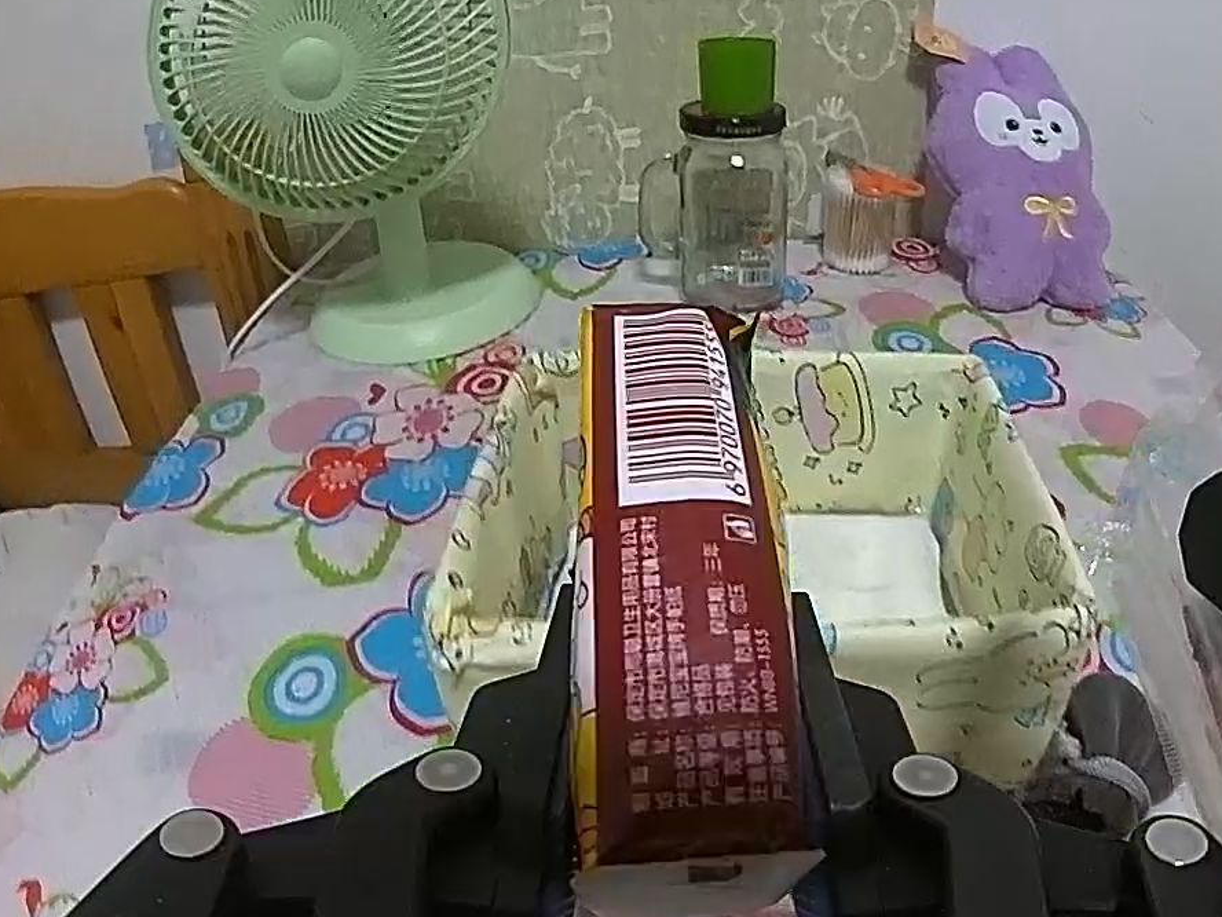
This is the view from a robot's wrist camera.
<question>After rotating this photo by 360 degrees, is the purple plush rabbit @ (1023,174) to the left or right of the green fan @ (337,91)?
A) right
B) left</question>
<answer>A) right</answer>
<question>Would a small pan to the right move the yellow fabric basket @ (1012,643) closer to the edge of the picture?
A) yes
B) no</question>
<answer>B) no</answer>
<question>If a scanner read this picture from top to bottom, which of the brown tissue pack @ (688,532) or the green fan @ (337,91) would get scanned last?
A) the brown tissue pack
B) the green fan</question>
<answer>A) the brown tissue pack</answer>
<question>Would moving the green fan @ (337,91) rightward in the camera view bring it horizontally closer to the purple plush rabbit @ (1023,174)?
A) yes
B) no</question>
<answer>A) yes</answer>
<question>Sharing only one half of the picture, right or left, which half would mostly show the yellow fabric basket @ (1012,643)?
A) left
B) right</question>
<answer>B) right</answer>
